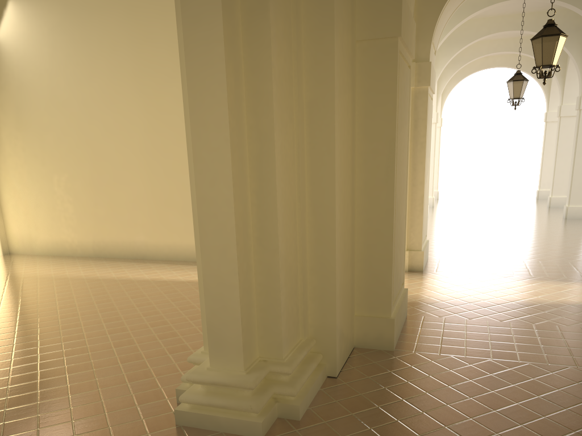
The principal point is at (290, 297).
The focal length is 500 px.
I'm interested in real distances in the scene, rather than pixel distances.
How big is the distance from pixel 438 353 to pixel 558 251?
7.55 metres

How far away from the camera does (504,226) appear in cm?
1592

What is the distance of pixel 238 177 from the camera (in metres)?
4.21

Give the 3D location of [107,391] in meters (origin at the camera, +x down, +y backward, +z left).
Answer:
(1.02, -5.37, 1.98)

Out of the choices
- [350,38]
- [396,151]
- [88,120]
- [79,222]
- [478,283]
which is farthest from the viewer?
[79,222]

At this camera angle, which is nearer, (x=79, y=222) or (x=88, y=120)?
(x=88, y=120)

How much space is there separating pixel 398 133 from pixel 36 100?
1039 centimetres

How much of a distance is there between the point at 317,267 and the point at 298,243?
38 centimetres

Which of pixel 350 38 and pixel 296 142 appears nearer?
pixel 296 142

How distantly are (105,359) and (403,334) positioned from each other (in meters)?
3.90

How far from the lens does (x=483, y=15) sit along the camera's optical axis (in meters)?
16.1

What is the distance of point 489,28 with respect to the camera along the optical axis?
16.5 m

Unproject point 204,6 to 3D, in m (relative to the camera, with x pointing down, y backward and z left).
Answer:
(-2.22, -3.79, 0.66)

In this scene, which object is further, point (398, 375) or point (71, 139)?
point (71, 139)

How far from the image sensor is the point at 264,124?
13.9ft

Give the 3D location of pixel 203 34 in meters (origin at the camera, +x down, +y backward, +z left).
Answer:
(-2.04, -3.85, 0.68)

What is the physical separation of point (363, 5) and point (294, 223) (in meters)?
2.53

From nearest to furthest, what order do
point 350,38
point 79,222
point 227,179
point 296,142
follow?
point 227,179
point 296,142
point 350,38
point 79,222

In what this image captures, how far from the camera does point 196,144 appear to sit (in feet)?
13.5

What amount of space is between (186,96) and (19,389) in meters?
3.65

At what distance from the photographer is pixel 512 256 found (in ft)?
37.7

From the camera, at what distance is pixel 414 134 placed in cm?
970

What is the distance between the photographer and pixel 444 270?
33.9ft
